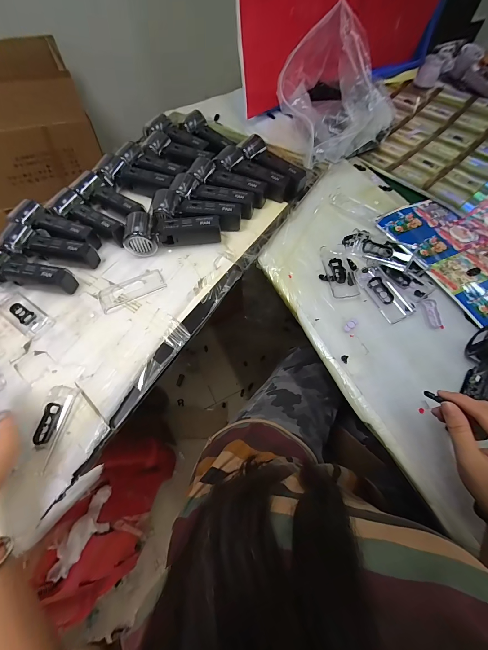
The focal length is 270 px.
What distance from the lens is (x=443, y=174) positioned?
24.33 inches

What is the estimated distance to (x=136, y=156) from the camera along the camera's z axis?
582 mm

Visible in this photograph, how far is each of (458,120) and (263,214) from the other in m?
0.65

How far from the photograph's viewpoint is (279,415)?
0.52m

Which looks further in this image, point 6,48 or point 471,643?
point 6,48

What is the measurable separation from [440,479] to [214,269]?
1.439 ft

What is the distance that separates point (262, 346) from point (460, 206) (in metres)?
0.82

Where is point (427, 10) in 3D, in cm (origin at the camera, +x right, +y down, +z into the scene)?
(49.7, -85.2, 73.3)

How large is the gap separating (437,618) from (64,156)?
5.532 ft

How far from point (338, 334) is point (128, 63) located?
52.97 inches

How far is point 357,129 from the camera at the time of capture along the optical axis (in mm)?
528

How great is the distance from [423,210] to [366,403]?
1.416 ft

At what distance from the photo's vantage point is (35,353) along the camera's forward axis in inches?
16.20

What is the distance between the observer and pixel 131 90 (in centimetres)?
110.9

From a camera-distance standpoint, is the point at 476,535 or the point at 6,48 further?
the point at 6,48

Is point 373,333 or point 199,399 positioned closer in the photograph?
point 373,333

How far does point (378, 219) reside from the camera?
0.53 meters

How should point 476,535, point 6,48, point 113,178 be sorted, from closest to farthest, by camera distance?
1. point 476,535
2. point 113,178
3. point 6,48

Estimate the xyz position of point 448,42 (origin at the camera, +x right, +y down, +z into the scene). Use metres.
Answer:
(0.610, -0.843, 0.807)

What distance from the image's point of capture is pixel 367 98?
0.52 m

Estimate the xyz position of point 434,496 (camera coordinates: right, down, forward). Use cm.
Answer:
(23.1, 20.8, 32.8)

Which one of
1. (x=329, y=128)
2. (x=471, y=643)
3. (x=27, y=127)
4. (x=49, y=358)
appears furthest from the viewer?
(x=27, y=127)

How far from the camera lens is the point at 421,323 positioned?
17.05 inches
